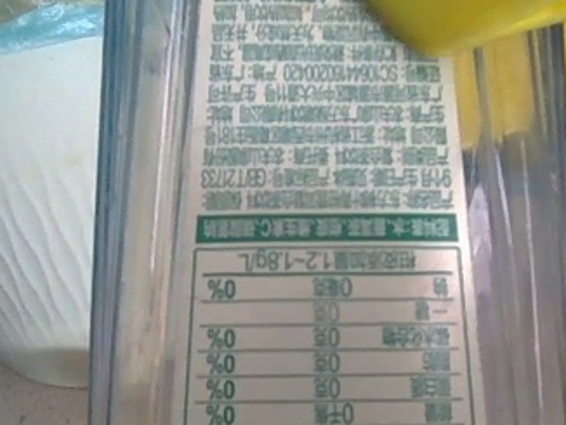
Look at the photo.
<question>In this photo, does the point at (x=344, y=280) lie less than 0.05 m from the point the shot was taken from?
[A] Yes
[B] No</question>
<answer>[B] No</answer>
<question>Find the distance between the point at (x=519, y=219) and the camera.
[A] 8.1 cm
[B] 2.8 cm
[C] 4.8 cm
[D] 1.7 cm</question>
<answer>[A] 8.1 cm</answer>
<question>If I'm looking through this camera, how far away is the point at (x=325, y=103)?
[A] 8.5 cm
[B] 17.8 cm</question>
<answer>[A] 8.5 cm</answer>
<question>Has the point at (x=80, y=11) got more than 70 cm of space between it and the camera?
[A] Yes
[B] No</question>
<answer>[B] No</answer>
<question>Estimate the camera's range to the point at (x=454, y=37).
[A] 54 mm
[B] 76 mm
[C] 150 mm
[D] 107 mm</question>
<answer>[B] 76 mm</answer>
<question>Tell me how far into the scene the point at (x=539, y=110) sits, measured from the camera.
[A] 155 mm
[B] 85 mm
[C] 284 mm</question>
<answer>[B] 85 mm</answer>
